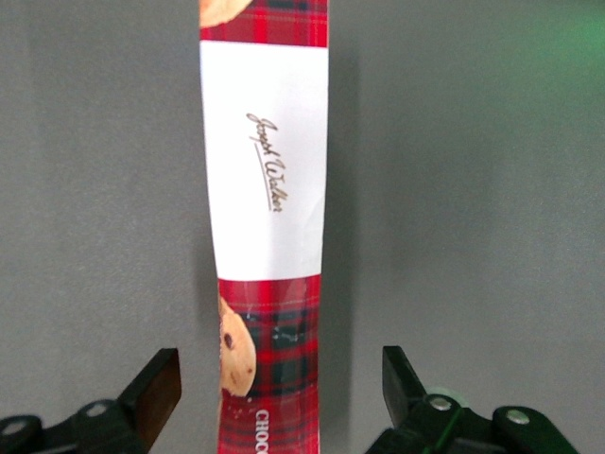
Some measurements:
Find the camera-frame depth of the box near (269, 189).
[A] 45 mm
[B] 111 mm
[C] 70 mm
[B]
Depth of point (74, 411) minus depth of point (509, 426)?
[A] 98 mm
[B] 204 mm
[A]
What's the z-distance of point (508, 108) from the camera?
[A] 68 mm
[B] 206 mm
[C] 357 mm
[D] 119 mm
[B]
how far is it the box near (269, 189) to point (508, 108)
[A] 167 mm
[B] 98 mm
[A]
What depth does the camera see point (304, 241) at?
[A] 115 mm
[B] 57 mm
[A]
